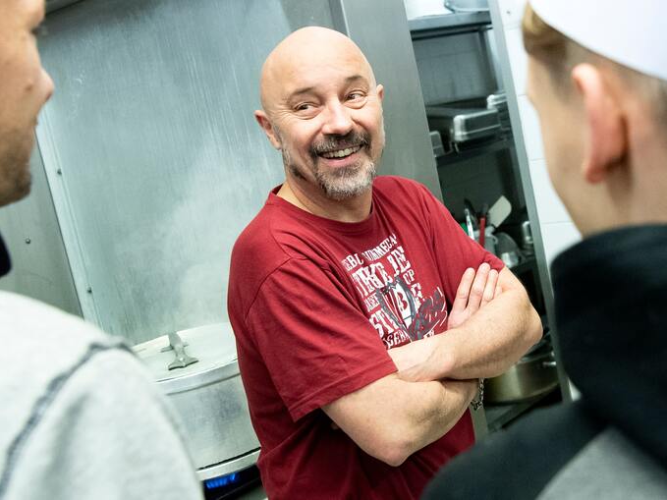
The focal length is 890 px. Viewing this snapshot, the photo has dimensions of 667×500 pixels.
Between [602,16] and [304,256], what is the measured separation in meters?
1.06

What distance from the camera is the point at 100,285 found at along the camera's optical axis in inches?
106

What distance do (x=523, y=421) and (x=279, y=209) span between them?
1.16m

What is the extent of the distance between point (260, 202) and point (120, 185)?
1.54 ft

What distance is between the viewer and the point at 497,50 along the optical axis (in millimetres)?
2622

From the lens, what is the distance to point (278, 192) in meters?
1.84

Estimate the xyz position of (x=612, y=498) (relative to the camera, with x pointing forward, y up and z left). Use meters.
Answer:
(0.54, -0.16, -0.17)

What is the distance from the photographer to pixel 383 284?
169 cm

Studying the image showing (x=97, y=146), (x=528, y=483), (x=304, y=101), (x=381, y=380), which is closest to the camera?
(x=528, y=483)

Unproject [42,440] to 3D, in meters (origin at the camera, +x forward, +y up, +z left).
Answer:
(0.58, -0.12, 0.18)

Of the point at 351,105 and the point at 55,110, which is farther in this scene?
the point at 55,110

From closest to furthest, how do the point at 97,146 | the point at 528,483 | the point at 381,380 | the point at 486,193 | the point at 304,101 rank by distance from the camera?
the point at 528,483 → the point at 381,380 → the point at 304,101 → the point at 97,146 → the point at 486,193

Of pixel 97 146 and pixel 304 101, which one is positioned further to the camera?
pixel 97 146

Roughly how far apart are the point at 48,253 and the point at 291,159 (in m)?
1.09

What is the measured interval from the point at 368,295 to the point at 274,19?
85cm

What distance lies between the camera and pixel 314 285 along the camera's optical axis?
156 cm

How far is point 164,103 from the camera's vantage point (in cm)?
240

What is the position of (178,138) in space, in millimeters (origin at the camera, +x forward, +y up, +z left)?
(2408, 296, 405)

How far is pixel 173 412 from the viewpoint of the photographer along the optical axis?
646mm

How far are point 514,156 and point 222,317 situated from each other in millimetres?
1042

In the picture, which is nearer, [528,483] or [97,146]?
[528,483]

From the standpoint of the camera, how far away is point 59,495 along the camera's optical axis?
0.59 m

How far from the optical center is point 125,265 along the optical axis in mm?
2602
